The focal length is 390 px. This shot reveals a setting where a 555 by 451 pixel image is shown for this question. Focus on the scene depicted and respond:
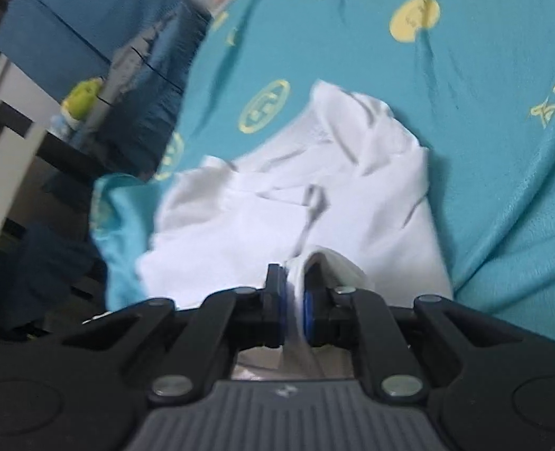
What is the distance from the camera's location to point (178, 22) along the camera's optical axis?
39.45 inches

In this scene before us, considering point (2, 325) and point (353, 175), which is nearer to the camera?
point (353, 175)

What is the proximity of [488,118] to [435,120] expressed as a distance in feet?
0.138

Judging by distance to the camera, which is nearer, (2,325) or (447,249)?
(447,249)

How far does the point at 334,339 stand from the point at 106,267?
142.9 cm

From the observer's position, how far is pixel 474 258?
7.88 inches

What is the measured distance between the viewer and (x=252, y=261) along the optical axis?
29.4cm

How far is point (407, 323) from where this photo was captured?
0.087 meters

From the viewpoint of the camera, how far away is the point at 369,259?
0.229 metres

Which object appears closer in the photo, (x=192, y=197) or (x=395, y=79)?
(x=395, y=79)

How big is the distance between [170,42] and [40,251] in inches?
30.62

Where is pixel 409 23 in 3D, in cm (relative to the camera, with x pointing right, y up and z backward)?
(13.0, 19.4, -33.1)

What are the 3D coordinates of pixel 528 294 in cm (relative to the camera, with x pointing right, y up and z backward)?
(13.2, -4.0, -17.6)

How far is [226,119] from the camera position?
1.638ft

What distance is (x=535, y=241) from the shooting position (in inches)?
7.15

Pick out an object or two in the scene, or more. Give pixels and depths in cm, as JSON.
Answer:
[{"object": "blue chair", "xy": [92, 5], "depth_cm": 108.6}]

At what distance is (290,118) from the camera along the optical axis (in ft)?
1.314

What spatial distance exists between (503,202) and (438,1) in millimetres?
241
